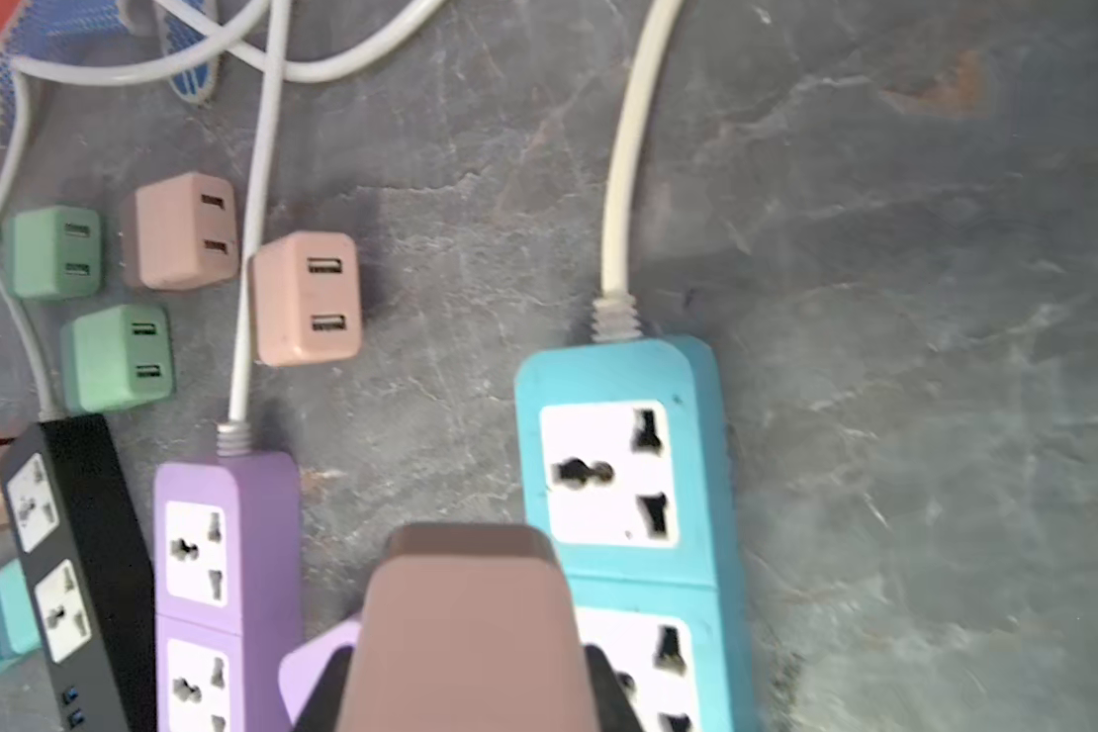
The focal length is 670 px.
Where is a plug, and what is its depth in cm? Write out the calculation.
Position in the image: (309, 329)
Opposite edges: (302, 231), (310, 363)
Size in pixels = √((310 − 302)² + (363 − 231)²) = 132 px
Real size ≈ 4.1 cm
Distance from the camera = focal length × real size ÷ size in pixels = 670 × 4.1 ÷ 132 = 20.8 cm
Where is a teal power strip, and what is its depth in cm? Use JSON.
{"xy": [619, 408], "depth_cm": 17.1}
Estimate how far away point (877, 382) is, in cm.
16.8
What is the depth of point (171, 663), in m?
0.260
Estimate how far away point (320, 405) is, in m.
0.263
